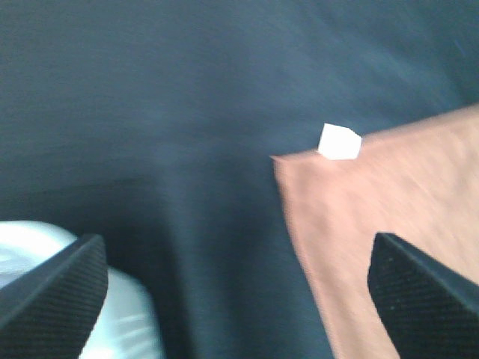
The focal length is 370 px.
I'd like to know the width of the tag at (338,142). Just about 4.5 centimetres.
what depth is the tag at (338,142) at The tag at (338,142) sits about 41.6 centimetres away.
